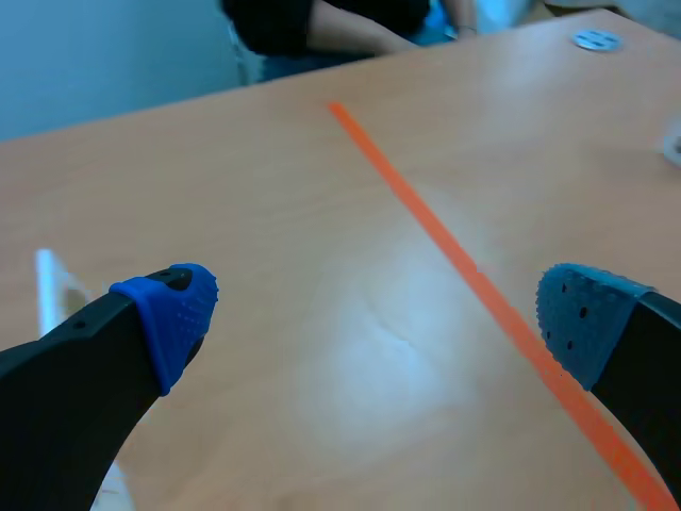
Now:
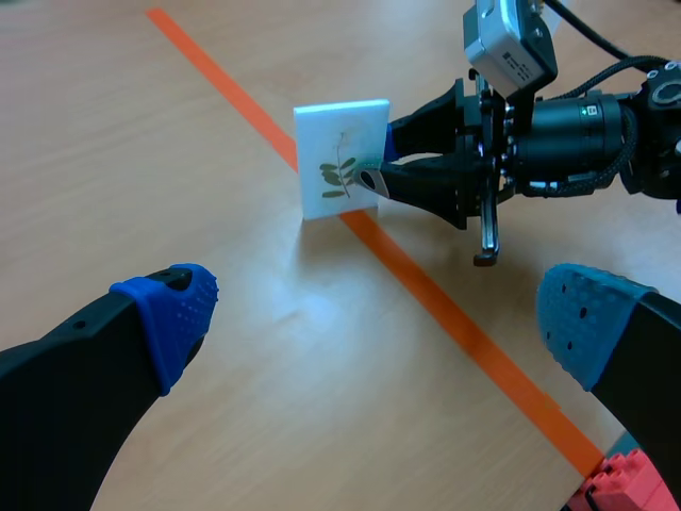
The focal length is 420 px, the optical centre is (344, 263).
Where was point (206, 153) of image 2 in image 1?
[373, 238]
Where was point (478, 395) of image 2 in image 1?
out of view
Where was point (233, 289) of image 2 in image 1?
[391, 369]
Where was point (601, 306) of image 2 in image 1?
on the gripper
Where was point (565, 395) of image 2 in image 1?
out of view
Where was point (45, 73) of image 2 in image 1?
[246, 152]
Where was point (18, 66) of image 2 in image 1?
[227, 144]
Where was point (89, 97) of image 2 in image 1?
[279, 175]
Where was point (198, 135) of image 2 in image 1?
[366, 220]
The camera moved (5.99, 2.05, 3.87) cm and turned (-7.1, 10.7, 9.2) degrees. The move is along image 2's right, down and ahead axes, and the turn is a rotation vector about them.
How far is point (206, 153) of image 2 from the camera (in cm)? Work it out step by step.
Same point in image 1: (373, 238)
Lens distortion: small
With the camera's turn undone = (373, 238) rotated by (7.1, -10.7, -9.2) degrees = (286, 187)
Disparity in x = 286 − 206 = 80 px
Pixels from centre = 286 − 344 = -58 px
Depth = (focal length × move right − pixels from centre × move ahead) / disparity = (420 × 5.99 − (-58) × 3.87) / 80 = (2515.8 − (-224.46)) / 80 = 2740.26 / 80 = 34.3 cm
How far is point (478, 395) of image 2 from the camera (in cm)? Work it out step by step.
Same point in image 1: out of view, so can't triangulate
Depth by eye ≈ 25.4 cm
